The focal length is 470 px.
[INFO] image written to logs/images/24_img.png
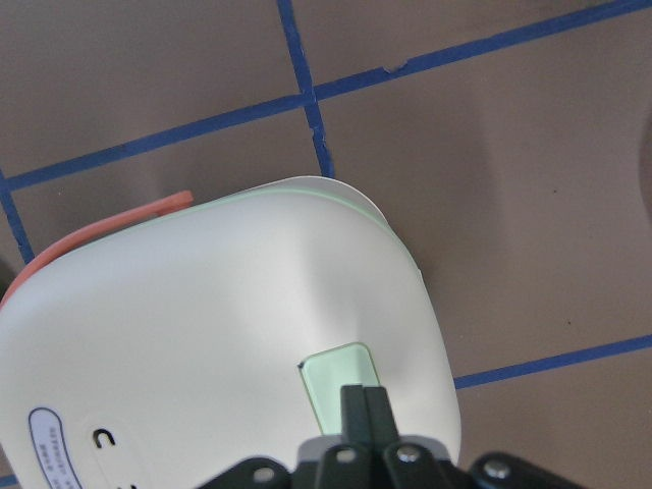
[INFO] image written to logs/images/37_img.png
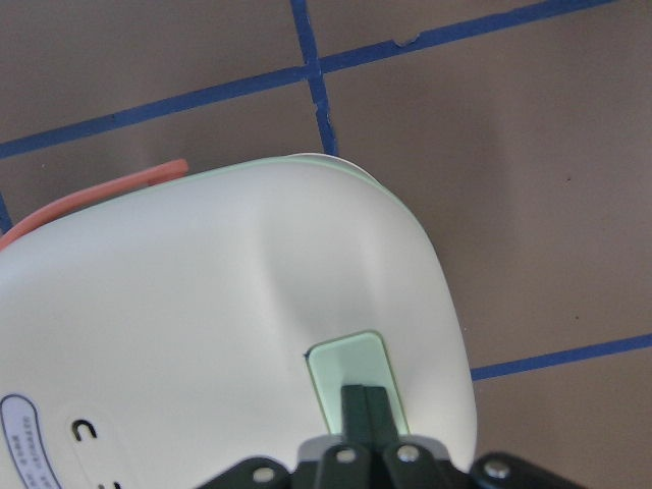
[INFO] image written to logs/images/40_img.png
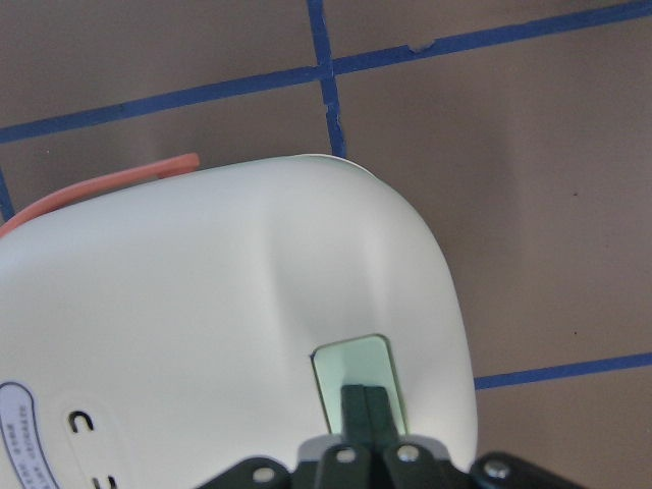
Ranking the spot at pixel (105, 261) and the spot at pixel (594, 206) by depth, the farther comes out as the spot at pixel (594, 206).
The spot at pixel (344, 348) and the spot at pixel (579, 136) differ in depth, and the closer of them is the spot at pixel (344, 348).
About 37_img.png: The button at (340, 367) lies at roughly 6.0 inches from the camera.
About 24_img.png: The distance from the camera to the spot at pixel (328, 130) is 13.0 inches.
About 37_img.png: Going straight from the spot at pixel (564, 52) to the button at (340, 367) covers 10.3 inches.
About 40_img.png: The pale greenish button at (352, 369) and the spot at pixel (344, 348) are 0.3 inches apart.
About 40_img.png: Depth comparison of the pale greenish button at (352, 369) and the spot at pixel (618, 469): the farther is the spot at pixel (618, 469).
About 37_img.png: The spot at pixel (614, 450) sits 14.3 inches from the camera.
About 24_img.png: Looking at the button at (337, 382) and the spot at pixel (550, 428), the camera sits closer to the button at (337, 382).
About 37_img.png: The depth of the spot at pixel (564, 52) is 11.7 inches.
